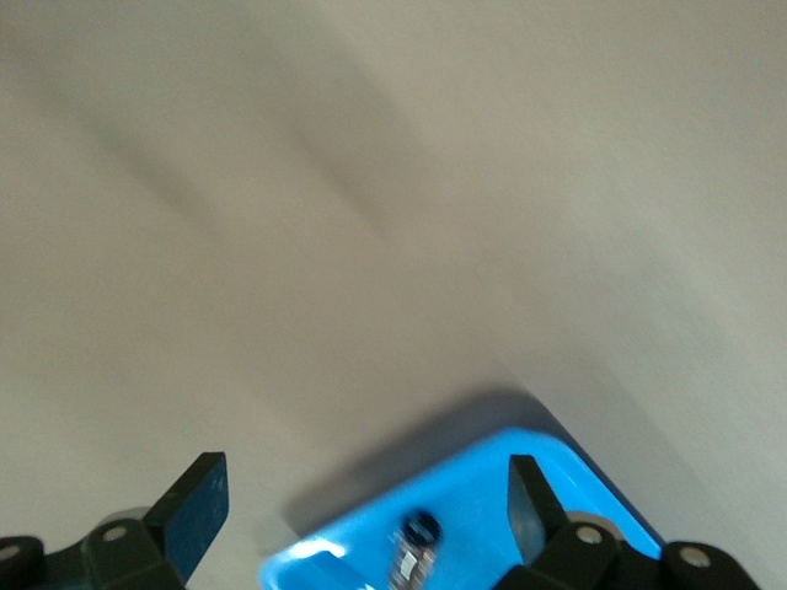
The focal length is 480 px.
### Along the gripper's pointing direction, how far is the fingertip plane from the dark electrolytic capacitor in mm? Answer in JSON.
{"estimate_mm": 152}

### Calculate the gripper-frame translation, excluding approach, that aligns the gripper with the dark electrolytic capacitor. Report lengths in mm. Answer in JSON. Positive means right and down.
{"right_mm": 25, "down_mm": 113}

